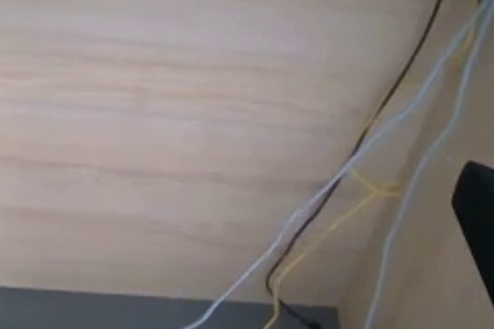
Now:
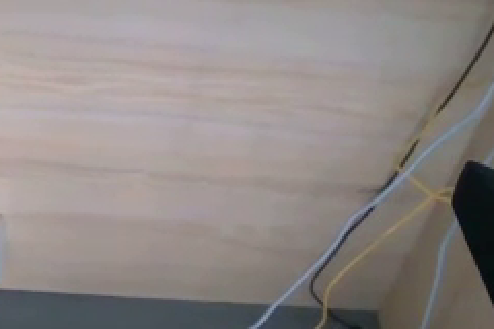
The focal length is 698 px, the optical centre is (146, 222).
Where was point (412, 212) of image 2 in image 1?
[356, 207]
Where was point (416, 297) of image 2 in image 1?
[368, 292]
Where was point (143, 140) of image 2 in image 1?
[91, 135]
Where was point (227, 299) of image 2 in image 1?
[184, 294]
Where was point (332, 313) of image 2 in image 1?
[288, 309]
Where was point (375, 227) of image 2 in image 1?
[327, 222]
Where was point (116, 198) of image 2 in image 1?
[68, 193]
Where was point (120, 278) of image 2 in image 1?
[77, 273]
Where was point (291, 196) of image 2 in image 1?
[242, 191]
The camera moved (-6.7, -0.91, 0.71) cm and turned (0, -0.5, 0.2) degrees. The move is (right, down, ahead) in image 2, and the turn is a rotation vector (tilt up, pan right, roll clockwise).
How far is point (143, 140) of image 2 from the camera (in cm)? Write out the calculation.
Match in image 1: (91, 135)
Lens distortion: small
With the camera's turn undone = (91, 135) rotated by (0, 0.5, -0.2) degrees = (97, 135)
Parallax in x = 97 - 143 = -46 px
Pixels from centre = 97 - 146 = -49 px
Depth = (focal length * move right - pixels from centre * move ahead) / parallax = (698 * (-6.7) - (-49) * 0.71) / (-46) = (-4676.6 - (-34.79)) / (-46) = -4641.81 / (-46) = 100.9 cm
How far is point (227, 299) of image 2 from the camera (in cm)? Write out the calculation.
Match in image 1: (184, 294)
Lens distortion: small
With the camera's turn undone = (184, 294) rotated by (0, 0.5, -0.2) degrees = (190, 294)
Parallax in x = 190 - 227 = -37 px
Pixels from centre = 190 - 146 = 44 px
Depth = (focal length * move right - pixels from centre * move ahead) / parallax = (698 * (-6.7) - 44 * 0.71) / (-37) = (-4676.6 - 31.24) / (-37) = -4707.84 / (-37) = 127.2 cm
